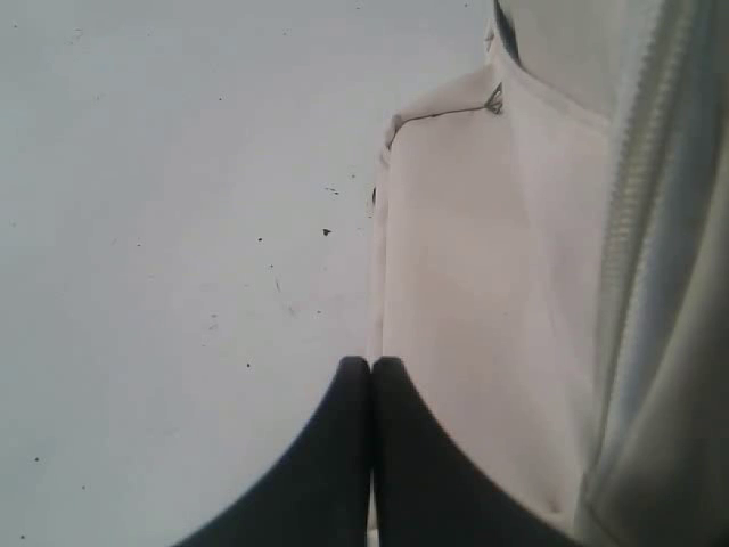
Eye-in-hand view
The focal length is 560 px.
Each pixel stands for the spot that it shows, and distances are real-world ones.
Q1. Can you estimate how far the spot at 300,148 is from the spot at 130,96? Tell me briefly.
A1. The distance is about 128 millimeters.

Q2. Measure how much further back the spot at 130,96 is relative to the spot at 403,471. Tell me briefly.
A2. The spot at 130,96 is farther by 293 millimeters.

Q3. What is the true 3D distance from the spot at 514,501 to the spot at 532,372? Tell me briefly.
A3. 164 millimeters or so.

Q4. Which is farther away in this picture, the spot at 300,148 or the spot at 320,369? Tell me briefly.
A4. The spot at 300,148, it's more distant.

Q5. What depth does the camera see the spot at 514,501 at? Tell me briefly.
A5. Somewhere near 69 millimeters.

